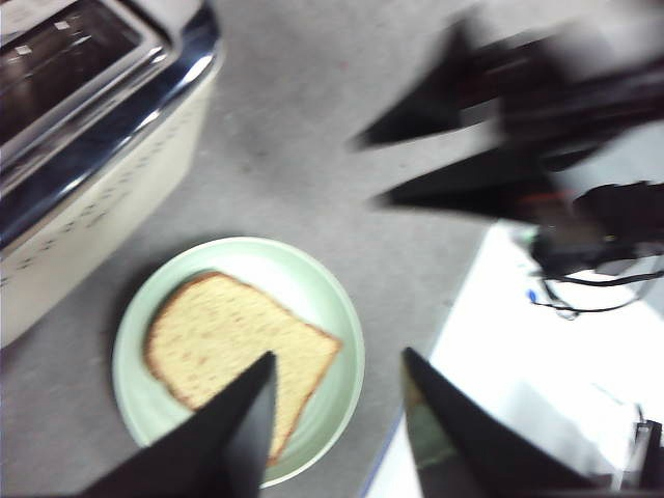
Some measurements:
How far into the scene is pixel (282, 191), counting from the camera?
About 468 millimeters
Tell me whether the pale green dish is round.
Yes, the pale green dish is round.
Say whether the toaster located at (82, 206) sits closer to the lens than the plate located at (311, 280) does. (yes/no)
Yes
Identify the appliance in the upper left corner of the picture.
It is a toaster with a cream-coloured side.
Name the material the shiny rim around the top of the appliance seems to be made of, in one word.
Metal
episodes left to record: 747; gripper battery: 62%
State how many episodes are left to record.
There are 747 episodes left to record.
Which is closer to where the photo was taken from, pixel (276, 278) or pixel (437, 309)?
Pixel (276, 278)
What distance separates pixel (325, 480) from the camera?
About 407 millimeters
